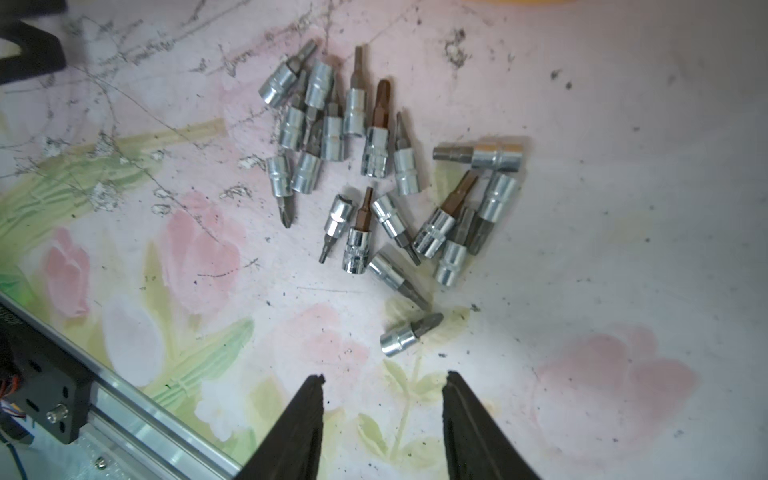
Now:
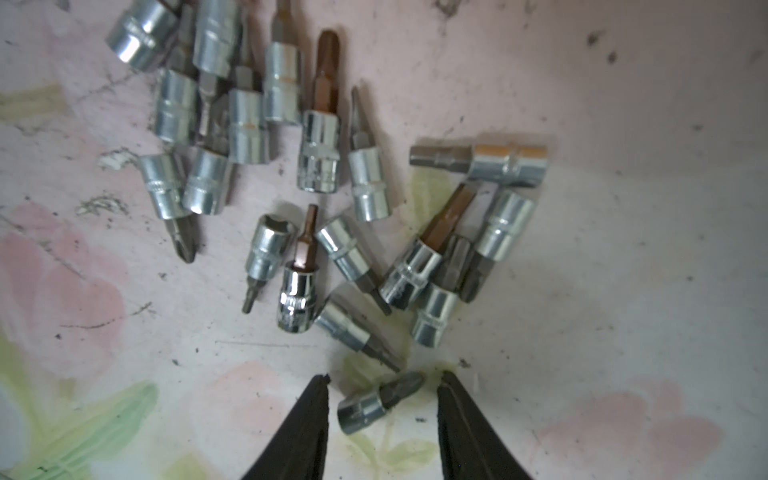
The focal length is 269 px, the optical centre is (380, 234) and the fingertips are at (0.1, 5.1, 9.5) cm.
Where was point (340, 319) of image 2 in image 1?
[383, 266]
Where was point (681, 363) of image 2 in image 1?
[650, 312]
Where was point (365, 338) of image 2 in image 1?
[401, 281]
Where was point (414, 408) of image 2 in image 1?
[438, 345]
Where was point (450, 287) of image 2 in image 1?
[461, 242]
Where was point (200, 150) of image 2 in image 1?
[303, 153]
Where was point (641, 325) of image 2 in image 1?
[612, 278]
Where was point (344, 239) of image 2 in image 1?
[389, 208]
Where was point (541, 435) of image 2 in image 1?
[539, 372]
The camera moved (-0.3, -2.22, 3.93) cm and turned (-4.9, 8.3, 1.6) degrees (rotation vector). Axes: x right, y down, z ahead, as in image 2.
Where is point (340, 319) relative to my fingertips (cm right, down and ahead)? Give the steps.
In image 1: (383, 266)
Lens distortion: small
With the camera's turn undone = (383, 266) rotated by (4.9, -8.3, -1.6) degrees = (344, 243)
Parallax in y = 243 - 319 = -76 px
Pixels from centre = 243 - 234 = 9 px
Depth = (focal length × move down - pixels from centre × move ahead) / parallax = (269 × (-2.22) - 9 × 3.93) / (-76) = (-597.18 - 35.37) / (-76) = -632.55 / (-76) = 8.3 cm
Right of the camera ≈ -1.2 cm
Down from the camera ≈ 2.4 cm
From the fingertips = (right, down, depth) - fingertips = (-1.2, 2.4, 8.3) - (0.1, 5.1, 9.5) = (-1.3, -2.7, -1.2) cm
Would the fingertips close on that exact spot? no
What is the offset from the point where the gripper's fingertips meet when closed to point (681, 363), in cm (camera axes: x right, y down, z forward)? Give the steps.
In image 1: (650, 312)
Lens distortion: small
With the camera's turn undone = (650, 312) rotated by (4.9, -8.3, -1.6) degrees = (579, 274)
Parallax in x = 579 - 681 = -102 px
Pixels from centre = 579 - 380 = 199 px
Depth = (focal length × move right - pixels from centre × move ahead) / parallax = (269 × (-0.3) - 199 × 3.93) / (-102) = (-80.7 - 782.07) / (-102) = -862.77 / (-102) = 8.5 cm
Right of the camera ≈ 9.5 cm
Down from the camera ≈ 3.8 cm
From the fingertips = (right, down, depth) - fingertips = (9.5, 3.8, 8.5) - (0.1, 5.1, 9.5) = (9.4, -1.3, -1.0) cm
Would the fingertips close on that exact spot? no
